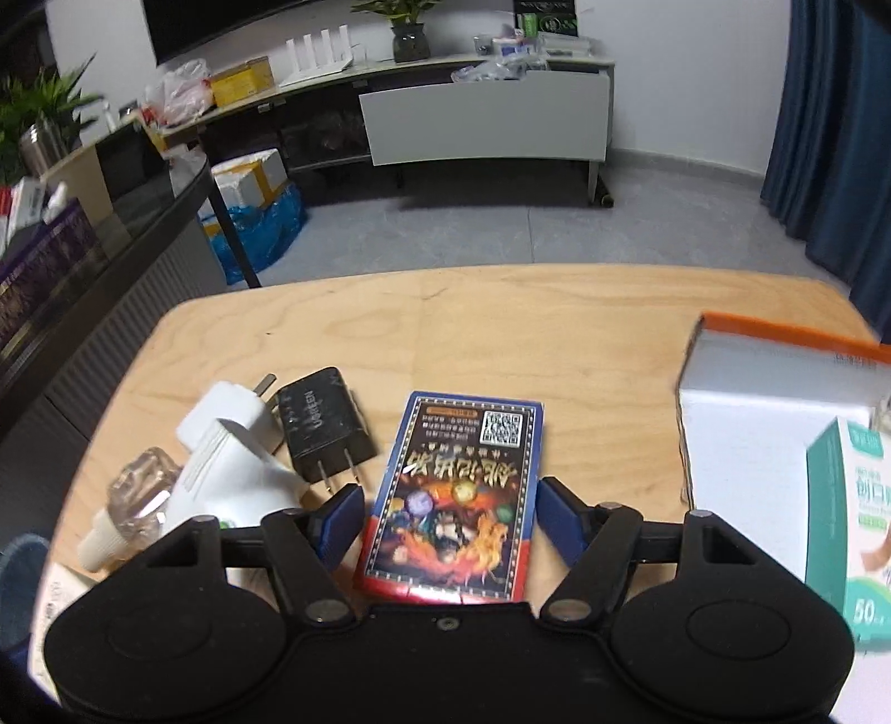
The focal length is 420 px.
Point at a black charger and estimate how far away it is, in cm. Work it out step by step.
Position in the image: (326, 433)
Opposite edges: (287, 448), (361, 415)
Size in the image = √((361 − 287)² + (448 − 415)²) = 81 px
Physical size ≈ 3.5 cm
Depth = focal length × physical size / size in the image = 420 × 3.5 / 81 = 18.1 cm
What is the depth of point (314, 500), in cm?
17.1
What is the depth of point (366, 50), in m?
1.02
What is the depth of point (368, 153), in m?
1.04
